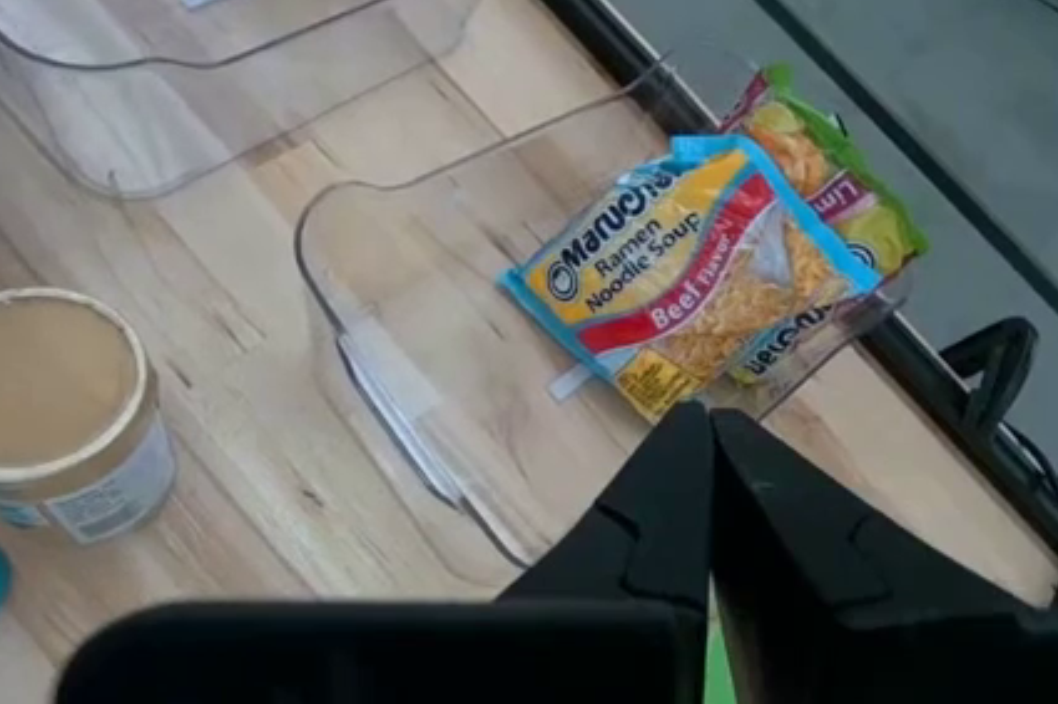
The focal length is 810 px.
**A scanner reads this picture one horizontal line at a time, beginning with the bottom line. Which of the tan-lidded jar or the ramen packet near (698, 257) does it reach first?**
The tan-lidded jar

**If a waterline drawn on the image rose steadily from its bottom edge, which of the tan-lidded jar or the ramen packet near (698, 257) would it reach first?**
The tan-lidded jar

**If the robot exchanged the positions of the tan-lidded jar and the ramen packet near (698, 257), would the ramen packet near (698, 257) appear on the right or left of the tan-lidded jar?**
Left

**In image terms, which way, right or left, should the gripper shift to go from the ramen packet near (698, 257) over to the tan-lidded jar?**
Left

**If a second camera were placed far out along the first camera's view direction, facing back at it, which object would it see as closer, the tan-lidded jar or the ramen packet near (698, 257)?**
The ramen packet

